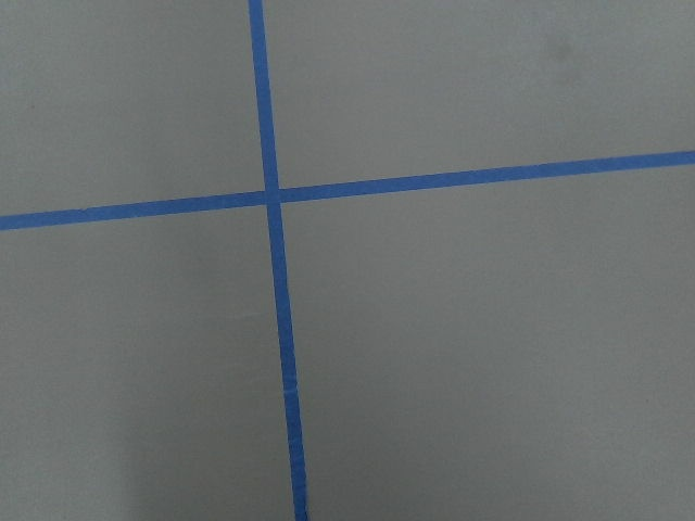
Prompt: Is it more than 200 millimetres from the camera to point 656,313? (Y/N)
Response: Y.

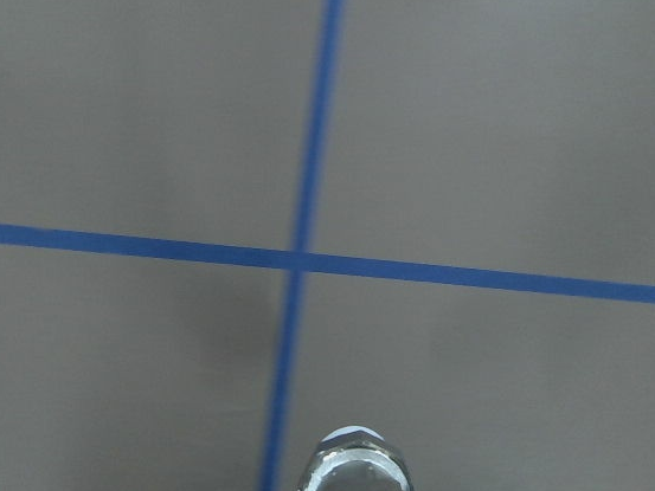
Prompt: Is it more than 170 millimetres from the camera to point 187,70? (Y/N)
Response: Y.

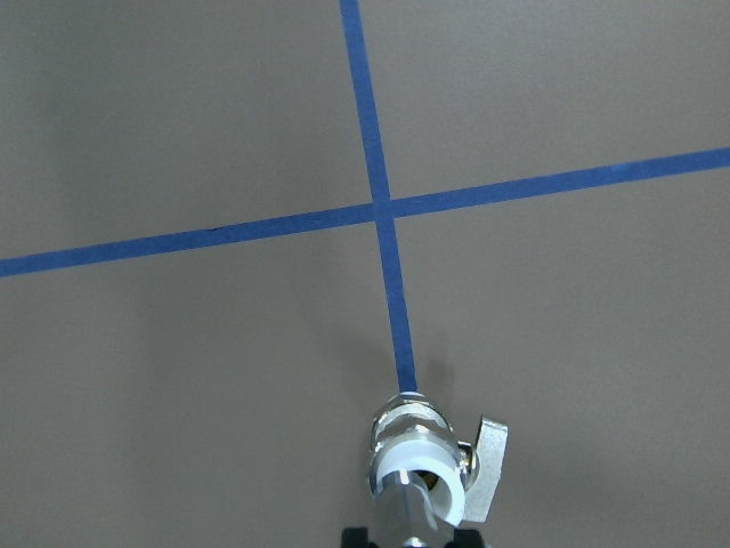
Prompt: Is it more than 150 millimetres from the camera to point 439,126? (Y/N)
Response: Y.

